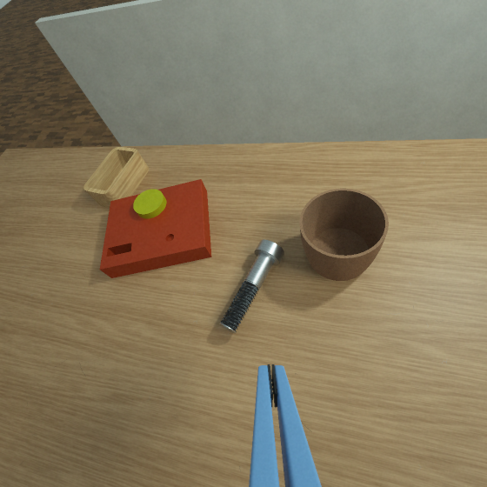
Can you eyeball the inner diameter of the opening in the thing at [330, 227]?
74 mm

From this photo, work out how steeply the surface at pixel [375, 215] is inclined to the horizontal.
88°

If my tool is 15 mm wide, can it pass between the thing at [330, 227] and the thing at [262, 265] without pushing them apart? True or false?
true

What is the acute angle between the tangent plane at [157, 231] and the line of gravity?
90°

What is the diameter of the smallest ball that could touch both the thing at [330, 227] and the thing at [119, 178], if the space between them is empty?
271 mm

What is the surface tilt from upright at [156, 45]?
0°

